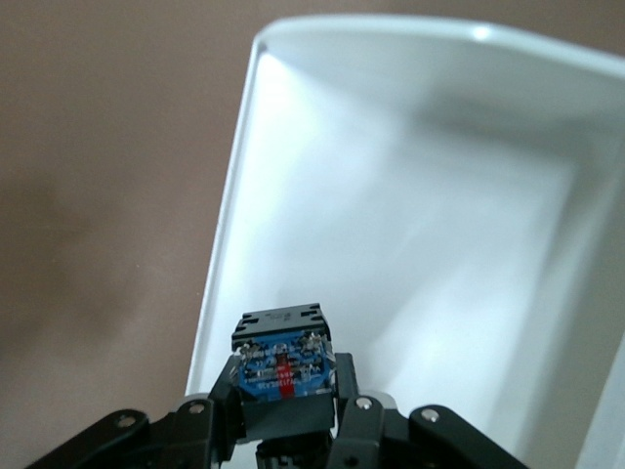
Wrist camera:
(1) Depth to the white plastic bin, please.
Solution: 0.276 meters
